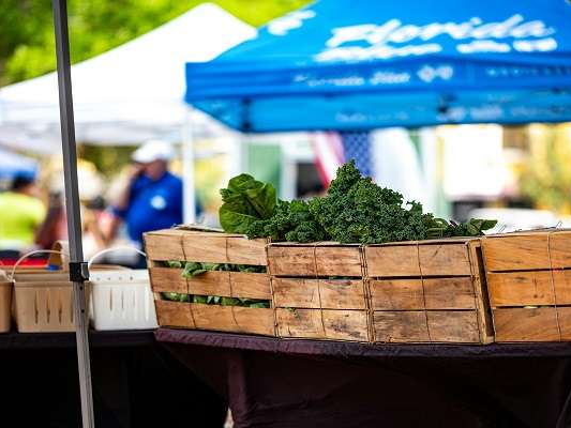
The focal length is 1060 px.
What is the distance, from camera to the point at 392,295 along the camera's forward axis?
4.33 m

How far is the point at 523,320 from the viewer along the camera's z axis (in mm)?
4228

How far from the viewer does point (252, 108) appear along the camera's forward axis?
9.19 m

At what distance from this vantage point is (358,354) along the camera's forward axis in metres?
4.43

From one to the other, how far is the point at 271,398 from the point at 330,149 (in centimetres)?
747

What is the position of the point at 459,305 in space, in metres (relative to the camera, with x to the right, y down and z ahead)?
(0.69, 0.36, 4.23)

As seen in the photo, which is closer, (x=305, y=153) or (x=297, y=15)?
(x=297, y=15)

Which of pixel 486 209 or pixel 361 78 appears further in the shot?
pixel 486 209

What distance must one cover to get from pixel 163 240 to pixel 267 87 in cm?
184

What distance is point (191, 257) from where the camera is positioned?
16.2 feet

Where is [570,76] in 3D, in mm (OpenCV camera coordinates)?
(1695, -819, 6316)

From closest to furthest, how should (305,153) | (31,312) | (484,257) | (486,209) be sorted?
1. (484,257)
2. (31,312)
3. (305,153)
4. (486,209)

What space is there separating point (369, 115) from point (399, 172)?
145 inches

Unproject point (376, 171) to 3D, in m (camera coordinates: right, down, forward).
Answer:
(1.04, -0.48, 12.12)

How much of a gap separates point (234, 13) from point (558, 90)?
733cm

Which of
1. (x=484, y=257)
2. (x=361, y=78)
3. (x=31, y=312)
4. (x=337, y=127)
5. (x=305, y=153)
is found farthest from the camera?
(x=305, y=153)

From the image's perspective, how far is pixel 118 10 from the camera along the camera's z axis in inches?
618

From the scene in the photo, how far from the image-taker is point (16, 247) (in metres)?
11.9

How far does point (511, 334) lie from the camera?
425 cm

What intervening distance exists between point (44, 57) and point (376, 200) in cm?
1300

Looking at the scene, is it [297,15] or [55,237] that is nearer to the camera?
[297,15]

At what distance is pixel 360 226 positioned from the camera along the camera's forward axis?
172 inches

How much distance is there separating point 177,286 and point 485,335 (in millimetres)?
1547
